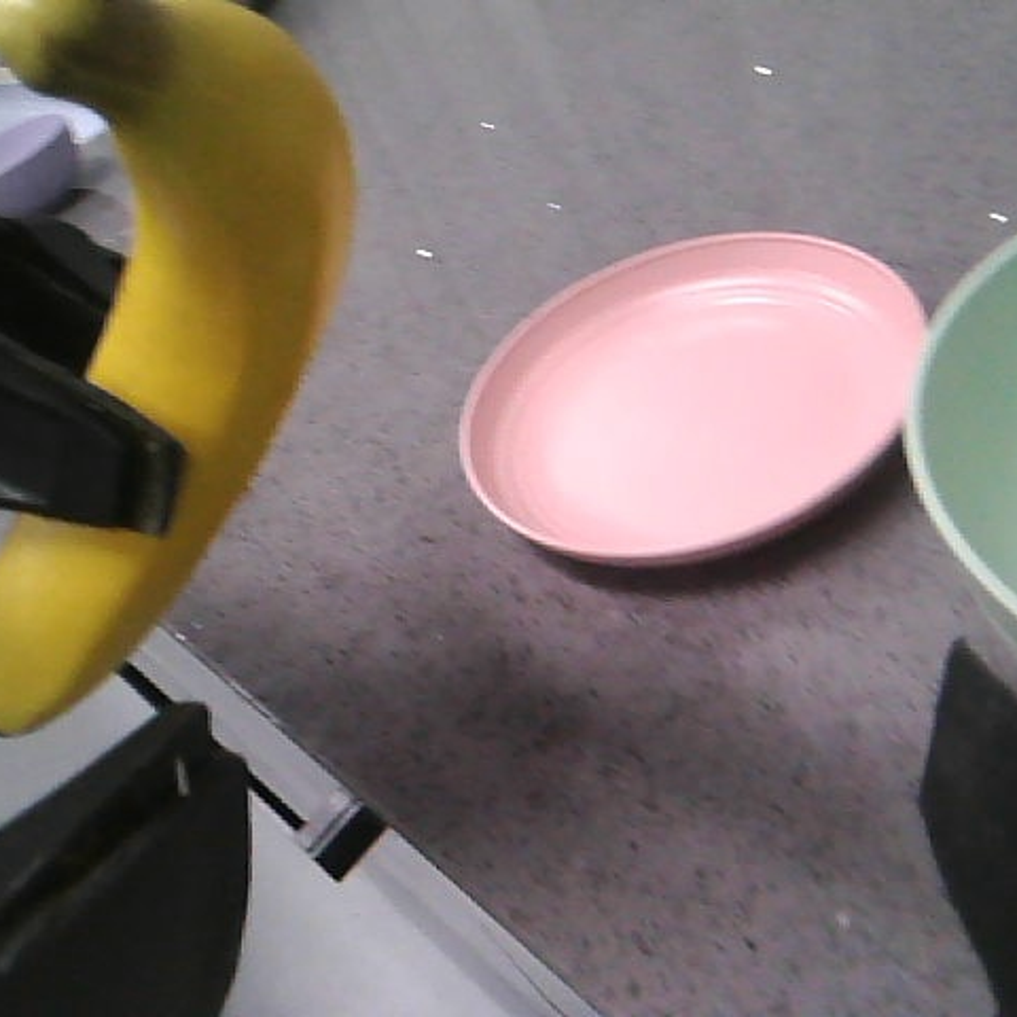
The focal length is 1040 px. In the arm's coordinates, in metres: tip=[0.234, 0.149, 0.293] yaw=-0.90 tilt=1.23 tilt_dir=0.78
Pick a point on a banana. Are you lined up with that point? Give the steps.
Banana: pixel (221, 115)
Spot straight below the gripper: below the picture
Error right in the picture ≈ -0.040 m
Error up in the picture ≈ 0.096 m
Picture right, in the arm's axes = (cos(yaw), sin(yaw)) = (cos(-0.90), sin(-0.90)) = (0.622, -0.783)
Picture up, in the arm's axes = (-sin(yaw), cos(yaw)) = (0.783, 0.622)
Move = error right * picture right + error up * picture up = -0.040 * (0.622, -0.783) + 0.096 * (0.783, 0.622) = (0.050, 0.091) m
Target = tip + move = (0.234, 0.149) + (0.050, 0.091) = (0.284, 0.240) m
Length of the move = sqrt(0.050^2 + 0.091^2) = 0.104 m
Lined up (within 0.02 m)? 0.104 >= 0.02, so no
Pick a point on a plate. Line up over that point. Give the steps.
Plate: pixel (706, 386)
Spot straight below the gripper: below the picture
Error right in the picture ≈ 0.006 m
Error up in the picture ≈ 0.308 m
Picture right, in the arm's axes = (cos(yaw), sin(yaw)) = (cos(-0.90), sin(-0.90)) = (0.622, -0.783)
Picture up, in the arm's axes = (-sin(yaw), cos(yaw)) = (0.783, 0.622)
Move = error right * picture right + error up * picture up = 0.006 * (0.622, -0.783) + 0.308 * (0.783, 0.622) = (0.245, 0.187) m
Target = tip + move = (0.234, 0.149) + (0.245, 0.187) = (0.479, 0.336) m
Length of the move = sqrt(0.245^2 + 0.187^2) = 0.308 m
Lined up before the move (within 0.02 m)? 0.308 >= 0.02, so no
